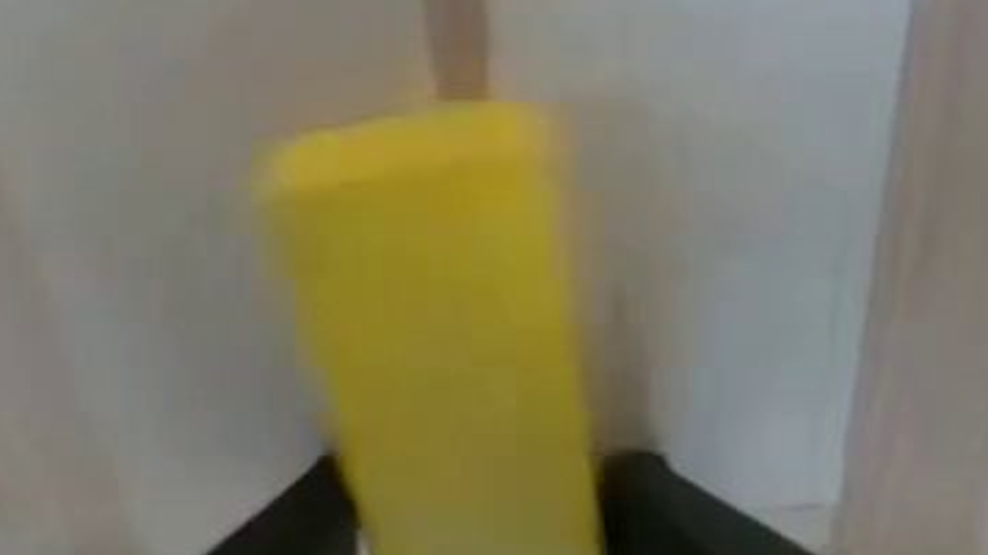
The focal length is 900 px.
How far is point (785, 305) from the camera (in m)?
0.09
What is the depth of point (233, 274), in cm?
8.2
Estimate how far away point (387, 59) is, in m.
0.07
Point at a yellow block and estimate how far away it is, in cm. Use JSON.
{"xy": [412, 200], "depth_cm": 7.3}
